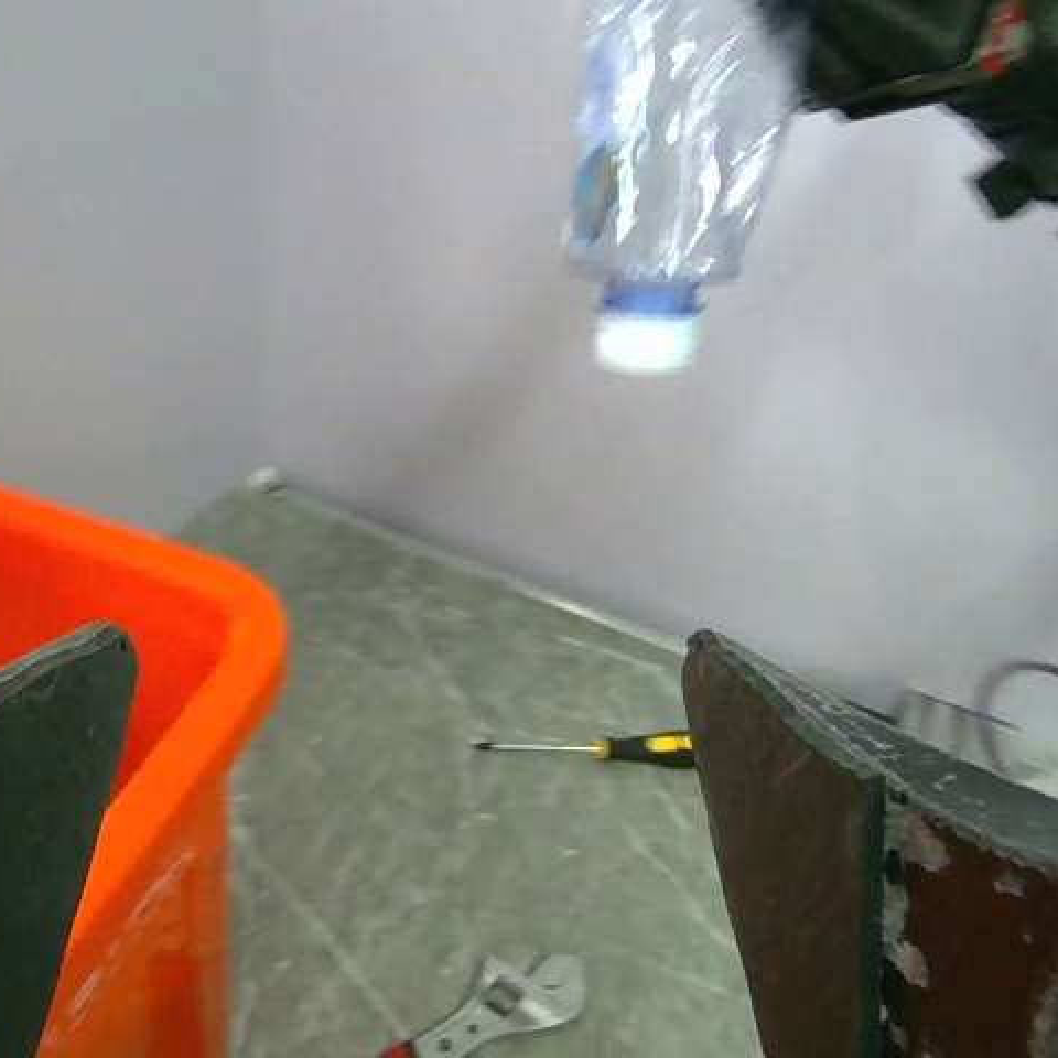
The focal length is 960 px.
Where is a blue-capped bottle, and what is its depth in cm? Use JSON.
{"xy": [695, 60], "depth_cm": 27.6}
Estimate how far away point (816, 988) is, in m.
0.10
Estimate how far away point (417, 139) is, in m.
0.82
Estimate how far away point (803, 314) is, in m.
0.75
